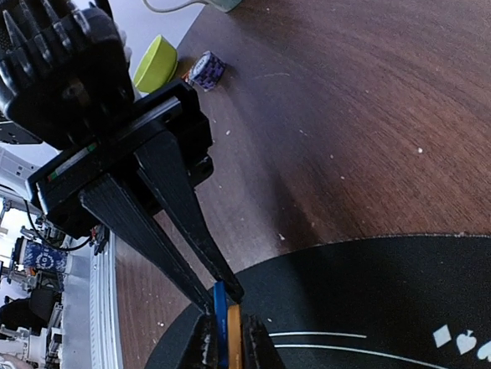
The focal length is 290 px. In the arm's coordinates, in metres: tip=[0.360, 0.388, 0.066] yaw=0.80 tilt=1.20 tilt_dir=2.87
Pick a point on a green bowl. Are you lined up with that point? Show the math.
Green bowl: at (157, 69)
Going straight down, the gripper lands at: (318, 322)
Error right in the picture ≈ -0.202 m
Error up in the picture ≈ 0.371 m
Picture right, in the arm's axes = (cos(yaw), sin(yaw)) = (cos(0.80), sin(0.80)) = (0.697, 0.717)
Picture up, in the arm's axes = (-sin(yaw), cos(yaw)) = (-0.717, 0.697)
Move = error right × picture right + error up × picture up = -0.202 × (0.697, 0.717) + 0.371 × (-0.717, 0.697) = (-0.407, 0.114) m
Target = tip + move = (0.360, 0.388) + (-0.407, 0.114) = (-0.047, 0.502) m
Distance to move = √((-0.407)² + 0.114²) = 0.423 m
Lined up (within 0.02 m)? 0.423 ≥ 0.02, so no
